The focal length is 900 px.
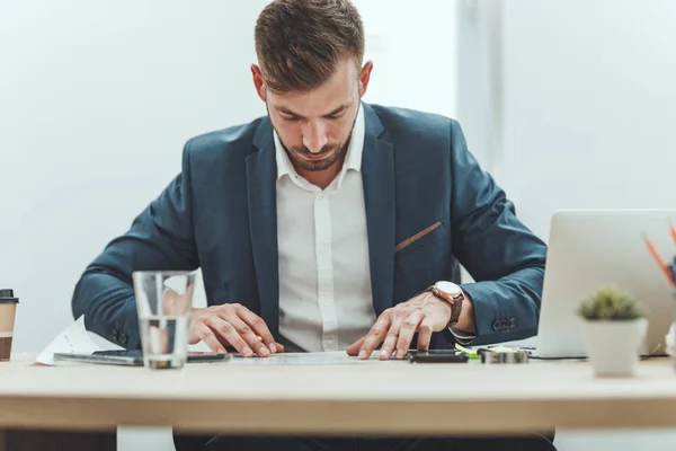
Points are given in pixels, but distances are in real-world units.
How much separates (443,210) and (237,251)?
1.62 feet

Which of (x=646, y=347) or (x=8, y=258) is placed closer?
(x=646, y=347)

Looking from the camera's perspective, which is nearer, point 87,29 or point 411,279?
point 411,279

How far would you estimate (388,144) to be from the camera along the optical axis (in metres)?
2.14

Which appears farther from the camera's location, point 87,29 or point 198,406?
point 87,29

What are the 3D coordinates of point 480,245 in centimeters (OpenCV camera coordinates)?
(33, 5, 207)

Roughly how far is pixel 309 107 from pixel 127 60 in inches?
36.8

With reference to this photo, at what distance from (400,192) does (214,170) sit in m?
0.45

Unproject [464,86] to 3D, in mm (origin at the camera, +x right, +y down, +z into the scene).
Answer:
(376, -413, 2672)

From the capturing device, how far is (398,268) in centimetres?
208

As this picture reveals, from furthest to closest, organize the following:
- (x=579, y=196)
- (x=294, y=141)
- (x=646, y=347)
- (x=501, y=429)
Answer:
1. (x=579, y=196)
2. (x=294, y=141)
3. (x=646, y=347)
4. (x=501, y=429)

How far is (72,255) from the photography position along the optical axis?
2609 mm

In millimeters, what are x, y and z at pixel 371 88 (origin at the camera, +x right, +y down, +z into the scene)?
(101, -414, 2723)

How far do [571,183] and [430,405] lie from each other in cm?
181

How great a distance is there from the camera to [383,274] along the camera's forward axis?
2.04 meters

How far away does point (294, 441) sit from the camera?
1.59 metres

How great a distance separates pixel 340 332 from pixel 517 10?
1108 mm

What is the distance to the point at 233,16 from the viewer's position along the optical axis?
2.61 metres

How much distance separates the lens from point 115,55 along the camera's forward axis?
2.62 m

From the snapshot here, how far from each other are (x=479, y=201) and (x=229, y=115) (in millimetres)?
859

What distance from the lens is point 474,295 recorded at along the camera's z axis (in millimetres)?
1710

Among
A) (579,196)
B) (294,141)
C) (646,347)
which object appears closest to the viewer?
(646,347)

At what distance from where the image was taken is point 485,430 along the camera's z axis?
0.82 m
